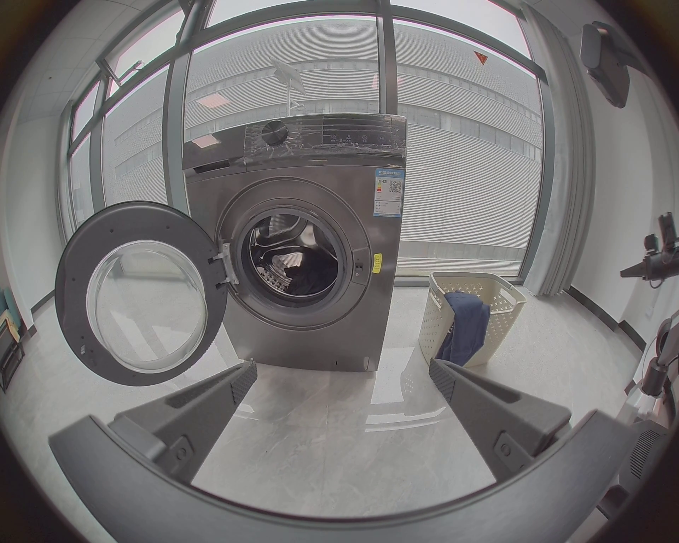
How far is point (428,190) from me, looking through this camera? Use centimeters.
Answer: 107.3 cm
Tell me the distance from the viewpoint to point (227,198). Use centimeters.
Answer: 41.4 cm
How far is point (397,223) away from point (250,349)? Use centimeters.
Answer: 68.7 cm
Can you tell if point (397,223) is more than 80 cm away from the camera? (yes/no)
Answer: No
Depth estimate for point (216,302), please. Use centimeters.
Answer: 46.3 cm
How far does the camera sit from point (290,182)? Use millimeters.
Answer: 397 mm
